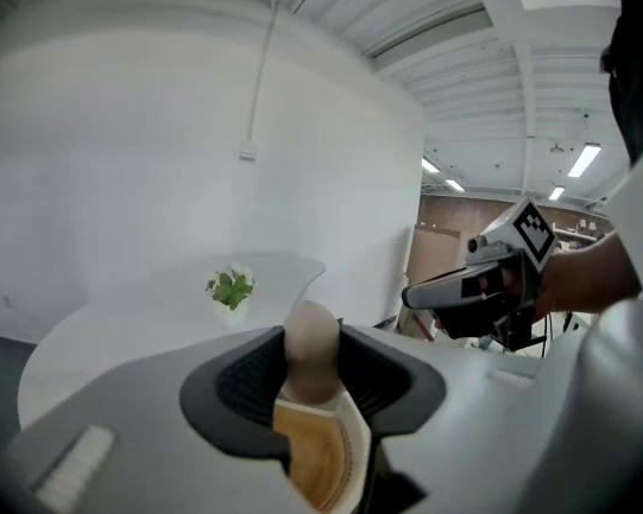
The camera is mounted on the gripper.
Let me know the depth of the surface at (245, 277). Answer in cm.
38.8

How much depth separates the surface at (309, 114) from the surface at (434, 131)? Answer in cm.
140.5

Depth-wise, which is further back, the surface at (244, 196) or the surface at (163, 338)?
surface at (244, 196)

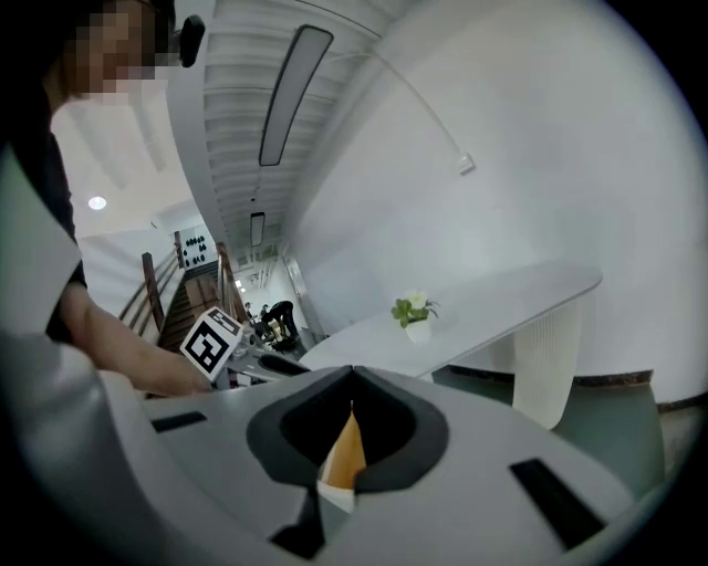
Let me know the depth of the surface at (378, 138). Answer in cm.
99.2

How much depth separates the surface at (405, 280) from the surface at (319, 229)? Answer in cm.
80.1

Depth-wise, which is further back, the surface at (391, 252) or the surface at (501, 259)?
surface at (391, 252)

